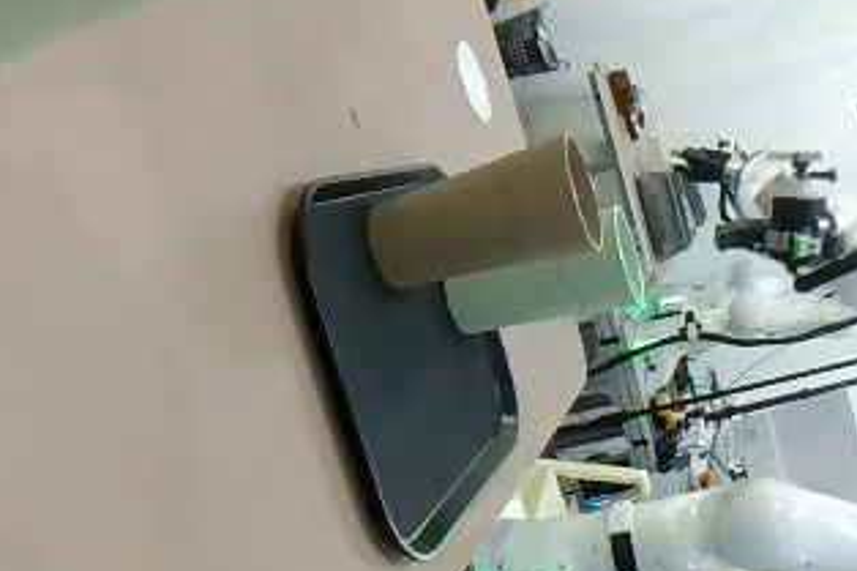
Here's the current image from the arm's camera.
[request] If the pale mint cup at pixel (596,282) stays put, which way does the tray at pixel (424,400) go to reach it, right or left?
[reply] Right.
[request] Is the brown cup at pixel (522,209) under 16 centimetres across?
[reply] Yes.
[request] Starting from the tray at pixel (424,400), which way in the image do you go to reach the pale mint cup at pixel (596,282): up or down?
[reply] Up.
